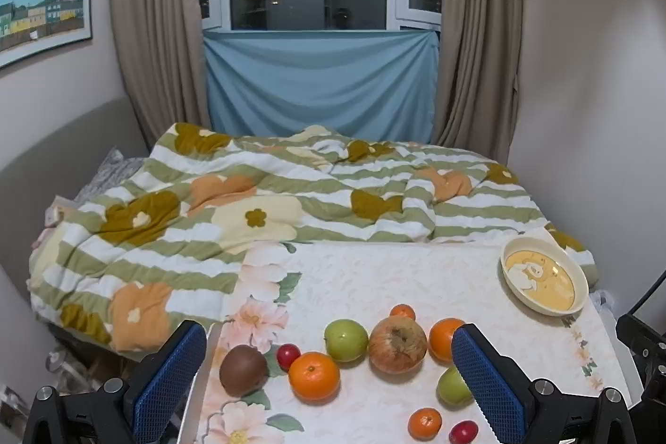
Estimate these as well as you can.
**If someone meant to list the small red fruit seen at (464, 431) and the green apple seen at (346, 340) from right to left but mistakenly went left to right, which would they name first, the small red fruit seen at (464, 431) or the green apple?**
the green apple

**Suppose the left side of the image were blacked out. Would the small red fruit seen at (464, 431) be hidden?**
no

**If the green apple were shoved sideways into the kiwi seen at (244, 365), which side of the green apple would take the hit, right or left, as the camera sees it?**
left

